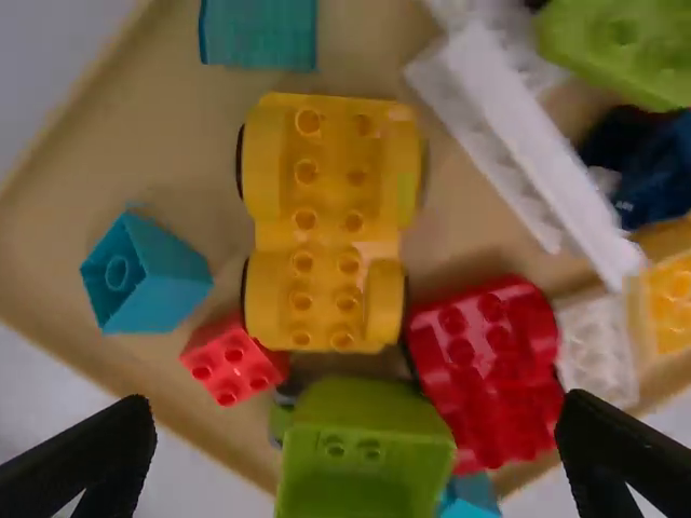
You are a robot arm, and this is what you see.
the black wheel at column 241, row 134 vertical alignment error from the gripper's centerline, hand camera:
up by 0.050 m
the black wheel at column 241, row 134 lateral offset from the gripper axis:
left by 0.038 m
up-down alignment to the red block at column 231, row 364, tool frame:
down by 0.038 m
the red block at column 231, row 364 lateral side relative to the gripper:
left
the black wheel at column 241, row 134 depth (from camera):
0.140 m
